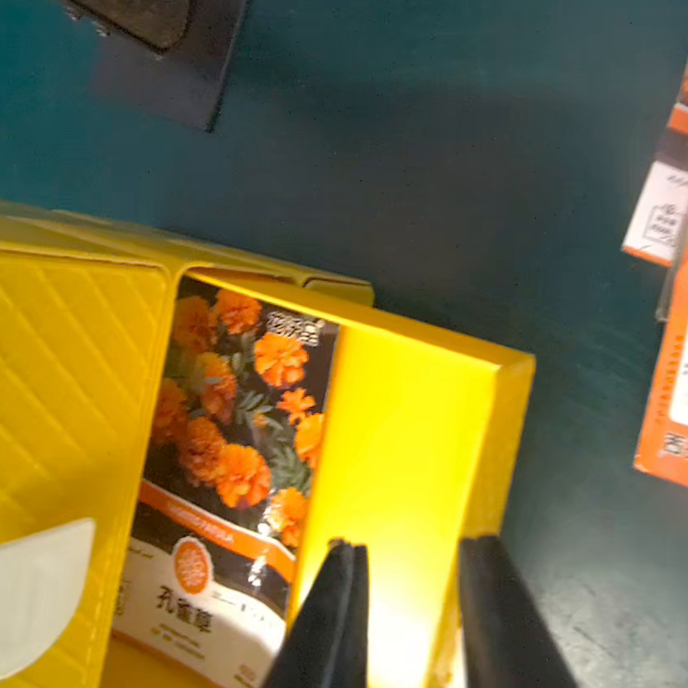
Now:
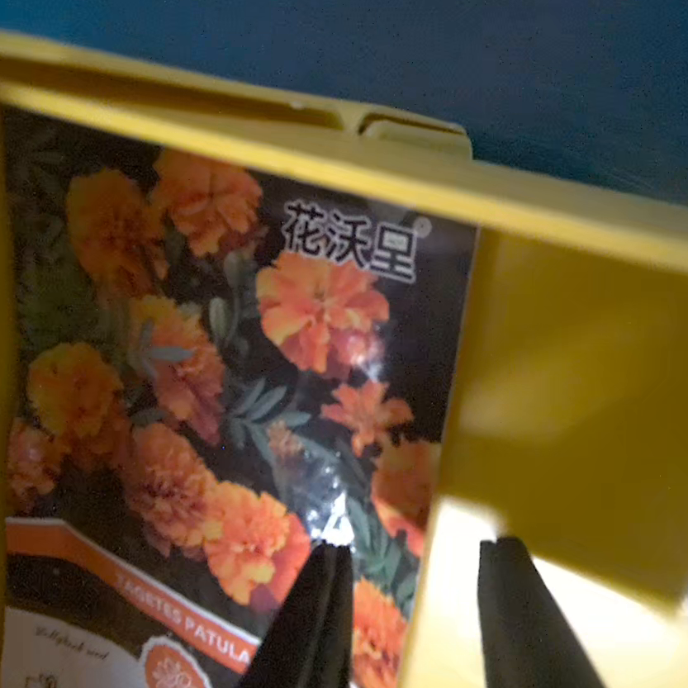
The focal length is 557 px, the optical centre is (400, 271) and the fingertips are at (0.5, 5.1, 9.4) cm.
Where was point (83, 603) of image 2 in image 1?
[143, 525]
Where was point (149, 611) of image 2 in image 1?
[181, 521]
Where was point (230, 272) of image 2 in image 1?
[243, 341]
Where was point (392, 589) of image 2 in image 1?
[301, 487]
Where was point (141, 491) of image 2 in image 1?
[187, 453]
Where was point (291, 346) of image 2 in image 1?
[266, 374]
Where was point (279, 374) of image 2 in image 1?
[260, 388]
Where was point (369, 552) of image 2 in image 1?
[293, 472]
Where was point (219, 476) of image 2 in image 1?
[228, 441]
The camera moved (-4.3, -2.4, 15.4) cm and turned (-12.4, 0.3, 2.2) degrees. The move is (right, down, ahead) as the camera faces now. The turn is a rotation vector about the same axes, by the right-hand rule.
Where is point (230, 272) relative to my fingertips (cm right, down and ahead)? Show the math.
Same point in image 1: (243, 341)
Lens distortion: small, but non-square pixels can throw off triangulation
Depth by eye ~ 11.0 cm
Right of the camera = (x - centre x) * depth / focal length = (230 - 400) * 11.0 / 557 = -3.4 cm
Down from the camera = (y - centre y) * depth / focal length = (272 - 271) * 11.0 / 557 = 0.0 cm
From the fingertips = (right, down, depth) - fingertips = (-3.4, 0.0, 11.0) - (0.5, 5.1, 9.4) = (-3.9, -5.1, 1.6) cm
Is that point where the fingertips would close? no
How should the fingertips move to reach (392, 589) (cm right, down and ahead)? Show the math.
Same point in image 1: (301, 487)
Lens distortion: small
Without the rotation = (301, 487) rotated by (12.4, -0.3, -2.2) degrees = (309, 361)
Shift in y = 361 - 589 = -228 px
Pixels from centre = 361 - 271 = 90 px
Depth = (focal length * move down - pixels from centre * move ahead) / shift = (557 * (-2.4) - 90 * 15.4) / (-228) = (-1336.8 - 1386) / (-228) = -2722.8 / (-228) = 11.9 cm
Right of the camera ~ -0.2 cm
Down from the camera ~ 6.3 cm
From the fingertips = (right, down, depth) - fingertips = (-0.2, 6.3, 11.9) - (0.5, 5.1, 9.4) = (-0.7, 1.2, 2.5) cm
Is that point where the fingertips would close? no
